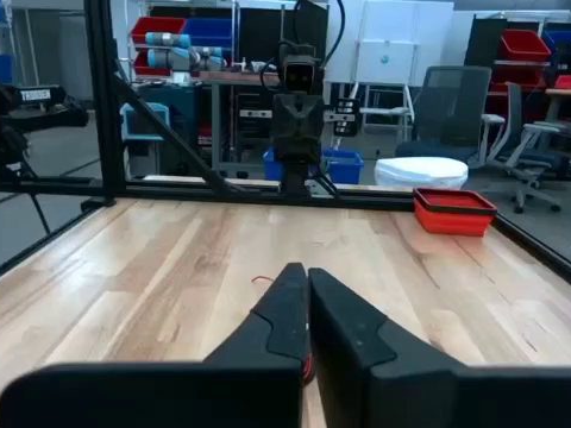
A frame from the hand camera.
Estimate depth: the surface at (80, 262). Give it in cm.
Approx. 50 cm.
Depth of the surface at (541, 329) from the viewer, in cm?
Approx. 42 cm.
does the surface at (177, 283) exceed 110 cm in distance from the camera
No.
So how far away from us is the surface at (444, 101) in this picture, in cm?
Approx. 297 cm.
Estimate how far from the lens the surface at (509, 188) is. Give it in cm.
Approx. 366 cm.
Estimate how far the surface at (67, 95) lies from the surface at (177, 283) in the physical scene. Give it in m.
Approx. 0.72 m.
